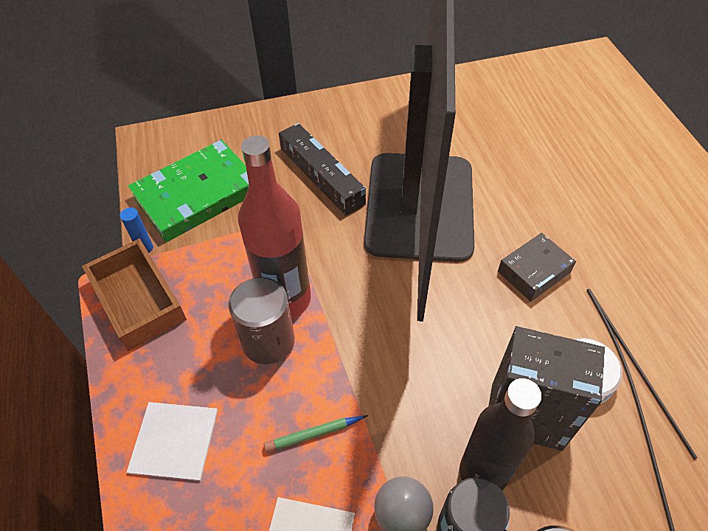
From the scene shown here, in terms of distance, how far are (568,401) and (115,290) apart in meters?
0.64

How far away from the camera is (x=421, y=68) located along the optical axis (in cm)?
75.5

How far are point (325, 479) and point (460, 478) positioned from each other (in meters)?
0.16

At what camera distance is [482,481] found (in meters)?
0.64

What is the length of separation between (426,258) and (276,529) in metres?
0.36

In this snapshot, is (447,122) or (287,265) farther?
(287,265)

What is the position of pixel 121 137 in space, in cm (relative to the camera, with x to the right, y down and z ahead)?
(-42.0, -23.1, 109.9)

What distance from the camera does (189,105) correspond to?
247.0 centimetres

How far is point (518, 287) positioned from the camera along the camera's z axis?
2.926 feet

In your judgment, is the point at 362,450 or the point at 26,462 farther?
the point at 26,462

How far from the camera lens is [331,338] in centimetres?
85.3

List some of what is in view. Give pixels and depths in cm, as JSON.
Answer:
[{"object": "bottle", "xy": [273, 227], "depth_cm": 71.3}, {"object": "tile", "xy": [173, 442], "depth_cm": 76.4}]

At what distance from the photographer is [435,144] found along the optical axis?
1.993 ft

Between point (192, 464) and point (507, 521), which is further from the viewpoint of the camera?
point (192, 464)

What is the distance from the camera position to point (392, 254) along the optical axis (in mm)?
926

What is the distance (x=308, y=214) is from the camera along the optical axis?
3.238 feet

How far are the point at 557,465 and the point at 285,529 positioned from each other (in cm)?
33.8

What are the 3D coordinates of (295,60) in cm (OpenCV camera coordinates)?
(-25.4, -88.9, 263.3)
